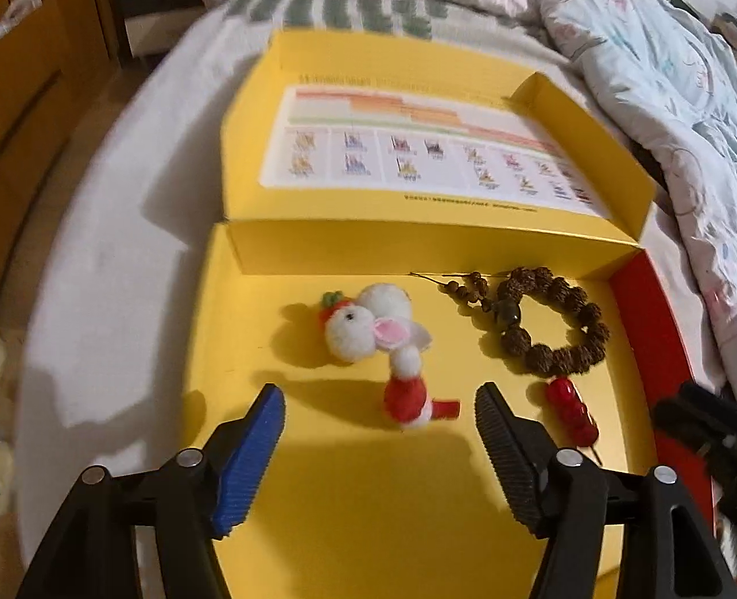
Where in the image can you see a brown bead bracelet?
(550, 321)

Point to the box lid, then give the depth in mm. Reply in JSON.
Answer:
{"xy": [418, 154], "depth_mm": 250}

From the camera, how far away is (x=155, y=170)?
255 millimetres

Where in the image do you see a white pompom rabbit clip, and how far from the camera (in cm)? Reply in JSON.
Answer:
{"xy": [367, 322], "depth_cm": 18.5}

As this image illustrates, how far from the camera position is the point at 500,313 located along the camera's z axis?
0.741 feet

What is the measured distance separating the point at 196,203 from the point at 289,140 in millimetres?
84

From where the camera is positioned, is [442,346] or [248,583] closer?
[248,583]

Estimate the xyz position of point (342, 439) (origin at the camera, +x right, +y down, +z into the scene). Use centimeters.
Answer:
(-1.5, 7.9, 19.1)

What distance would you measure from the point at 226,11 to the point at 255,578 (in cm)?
76.5

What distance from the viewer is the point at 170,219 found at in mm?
232

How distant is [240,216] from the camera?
0.634 ft

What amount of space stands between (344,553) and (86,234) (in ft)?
1.015

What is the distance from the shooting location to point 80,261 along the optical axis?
0.724ft

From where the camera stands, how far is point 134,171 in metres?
0.256

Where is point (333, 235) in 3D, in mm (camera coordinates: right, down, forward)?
(-21, -39, 211)

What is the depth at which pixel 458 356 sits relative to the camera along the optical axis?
223 millimetres

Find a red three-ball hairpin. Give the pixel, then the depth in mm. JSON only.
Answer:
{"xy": [571, 410], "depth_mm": 196}

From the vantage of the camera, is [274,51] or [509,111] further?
[509,111]

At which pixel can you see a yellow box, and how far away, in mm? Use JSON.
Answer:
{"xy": [349, 505], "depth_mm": 173}

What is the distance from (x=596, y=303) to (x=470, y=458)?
17.8 centimetres

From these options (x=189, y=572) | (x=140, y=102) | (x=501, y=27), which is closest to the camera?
(x=189, y=572)

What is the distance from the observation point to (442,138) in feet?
0.888

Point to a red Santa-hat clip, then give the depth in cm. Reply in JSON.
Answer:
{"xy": [411, 391], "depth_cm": 16.6}
